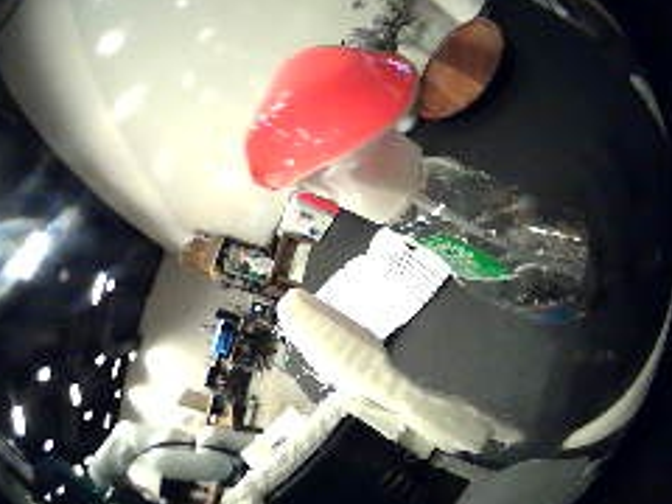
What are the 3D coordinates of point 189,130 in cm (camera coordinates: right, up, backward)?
(-76.9, 66.1, -85.0)

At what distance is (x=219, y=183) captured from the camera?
1.324 meters

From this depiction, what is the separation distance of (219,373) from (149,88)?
641.9 cm

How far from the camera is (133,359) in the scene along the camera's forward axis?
155.56 inches

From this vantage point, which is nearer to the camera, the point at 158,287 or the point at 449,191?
the point at 449,191

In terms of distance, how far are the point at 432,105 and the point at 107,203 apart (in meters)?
4.979

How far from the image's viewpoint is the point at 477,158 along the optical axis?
29.2cm

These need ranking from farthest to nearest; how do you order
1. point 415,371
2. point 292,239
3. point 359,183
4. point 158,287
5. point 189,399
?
point 158,287
point 189,399
point 292,239
point 415,371
point 359,183

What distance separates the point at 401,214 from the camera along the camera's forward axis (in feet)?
0.243

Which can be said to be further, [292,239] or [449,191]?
[292,239]

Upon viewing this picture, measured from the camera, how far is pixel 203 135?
889mm

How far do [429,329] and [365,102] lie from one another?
12.93 inches

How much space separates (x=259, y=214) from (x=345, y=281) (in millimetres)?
1435

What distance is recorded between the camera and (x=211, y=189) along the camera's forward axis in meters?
1.413

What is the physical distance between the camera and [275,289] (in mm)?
1720

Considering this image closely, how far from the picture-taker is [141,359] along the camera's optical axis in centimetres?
407.5

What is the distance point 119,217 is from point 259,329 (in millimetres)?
4086

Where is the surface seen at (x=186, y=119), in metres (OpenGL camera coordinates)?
(-0.733, 0.679, -0.772)

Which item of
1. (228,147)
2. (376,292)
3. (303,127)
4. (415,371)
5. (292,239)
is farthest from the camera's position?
(292,239)

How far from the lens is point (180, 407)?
3.715m

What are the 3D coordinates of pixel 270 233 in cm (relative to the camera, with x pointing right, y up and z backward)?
(-65.4, 17.9, -205.3)

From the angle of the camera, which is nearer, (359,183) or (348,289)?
(359,183)

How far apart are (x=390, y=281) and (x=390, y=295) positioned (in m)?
0.024
